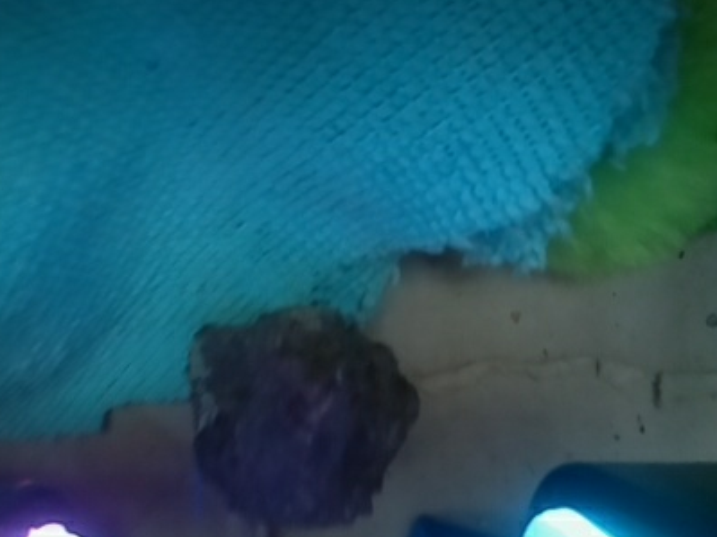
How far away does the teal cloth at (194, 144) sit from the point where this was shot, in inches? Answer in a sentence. The z-distance from the camera to the teal cloth at (194, 144) is 3 in.
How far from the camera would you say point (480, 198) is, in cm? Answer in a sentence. Point (480, 198) is at a depth of 7 cm.
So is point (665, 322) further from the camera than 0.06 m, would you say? yes
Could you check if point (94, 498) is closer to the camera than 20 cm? yes
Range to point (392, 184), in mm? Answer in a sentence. In camera coordinates, point (392, 184) has a depth of 68 mm.
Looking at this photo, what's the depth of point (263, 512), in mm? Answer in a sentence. From the viewpoint of this photo, point (263, 512) is 74 mm away.
